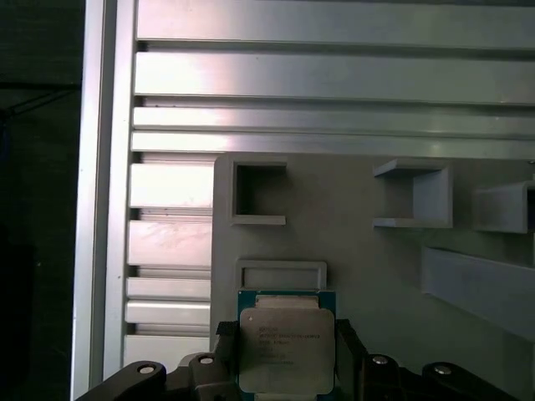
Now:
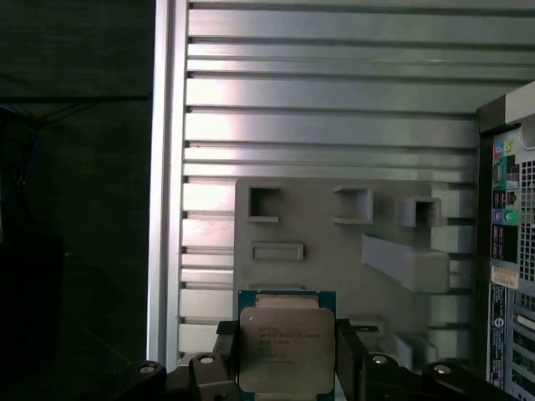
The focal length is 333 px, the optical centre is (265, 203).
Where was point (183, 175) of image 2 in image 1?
[131, 151]
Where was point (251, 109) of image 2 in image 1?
[240, 47]
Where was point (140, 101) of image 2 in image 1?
hidden
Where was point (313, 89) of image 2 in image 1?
[339, 15]
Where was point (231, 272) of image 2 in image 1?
[206, 308]
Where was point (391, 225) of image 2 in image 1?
[468, 230]
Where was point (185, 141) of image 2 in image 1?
[135, 97]
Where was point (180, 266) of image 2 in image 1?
[126, 298]
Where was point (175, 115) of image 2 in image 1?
[120, 57]
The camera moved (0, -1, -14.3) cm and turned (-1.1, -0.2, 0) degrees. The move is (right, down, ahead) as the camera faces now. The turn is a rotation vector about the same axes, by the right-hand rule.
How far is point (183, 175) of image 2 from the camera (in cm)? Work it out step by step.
Same point in image 1: (131, 151)
Lens distortion: small
Corrected for the turn = (131, 151) rotated by (1.1, 0.2, 0) degrees = (132, 145)
Disparity in x = 132 − 183 = -51 px
Pixels from centre = 132 − 265 = -133 px
Depth = (focal length × move right − pixels from centre × move ahead) ÷ disparity = (333 × 0 − (-133) × (-14.3)) ÷ (-51) = (0 − 1901.9) ÷ (-51) = -1901.9 ÷ (-51) = 37.3 cm
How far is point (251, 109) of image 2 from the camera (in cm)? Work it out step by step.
Same point in image 1: (240, 47)
Lens distortion: small
Corrected for the turn = (240, 47) rotated by (1.1, 0.2, 0) degrees = (241, 39)
Disparity in y = 39 − 109 = -70 px
Pixels from centre = 39 − 203 = -164 px
Depth = (focal length × move down − pixels from centre × move ahead) ÷ disparity = (333 × (-1) − (-164) × (-14.3)) ÷ (-70) = (-333 − 2345.2) ÷ (-70) = -2678.2 ÷ (-70) = 38.3 cm
